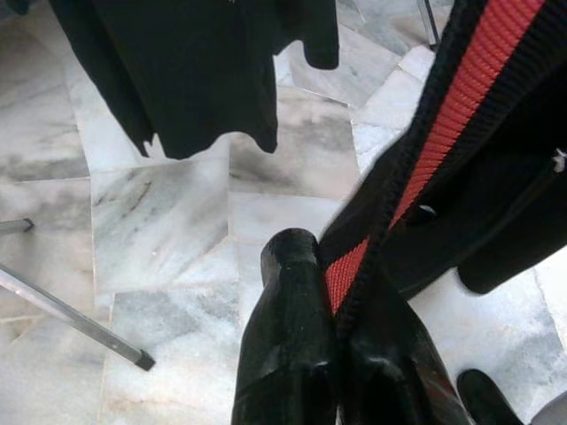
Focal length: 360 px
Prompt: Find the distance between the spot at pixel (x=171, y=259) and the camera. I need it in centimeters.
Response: It's about 79.0 centimeters away.

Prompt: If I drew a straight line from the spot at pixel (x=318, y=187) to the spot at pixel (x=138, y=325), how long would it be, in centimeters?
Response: Somewhere around 49.4 centimeters.

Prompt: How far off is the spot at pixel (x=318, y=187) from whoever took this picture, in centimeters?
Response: Its depth is about 85.4 centimeters.

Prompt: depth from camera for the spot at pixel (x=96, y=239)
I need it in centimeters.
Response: The camera is 82.2 centimeters from the spot at pixel (x=96, y=239).

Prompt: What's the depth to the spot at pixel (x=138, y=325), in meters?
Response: 0.731 meters, roughly.

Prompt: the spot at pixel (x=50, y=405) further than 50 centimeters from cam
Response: Yep

